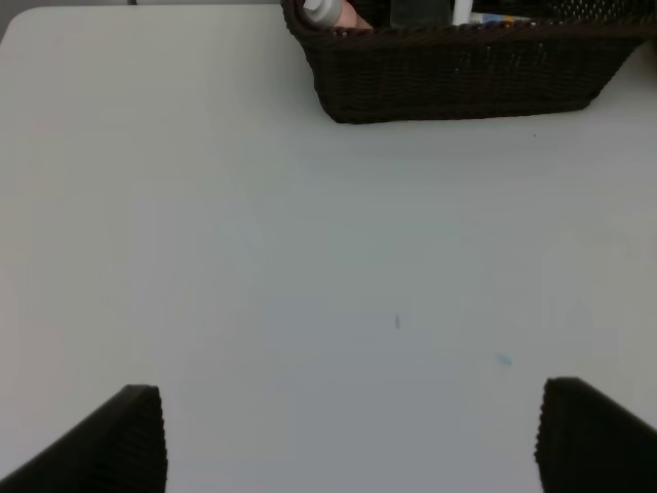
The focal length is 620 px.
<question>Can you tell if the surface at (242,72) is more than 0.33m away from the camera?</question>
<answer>Yes.</answer>
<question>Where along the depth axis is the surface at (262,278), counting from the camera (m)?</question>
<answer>That's 0.445m.</answer>
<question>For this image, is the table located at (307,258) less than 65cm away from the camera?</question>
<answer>Yes.</answer>
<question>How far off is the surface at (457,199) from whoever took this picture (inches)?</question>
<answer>19.3in.</answer>
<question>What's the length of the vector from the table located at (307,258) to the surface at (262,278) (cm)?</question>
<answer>It comes to 3.7cm.</answer>
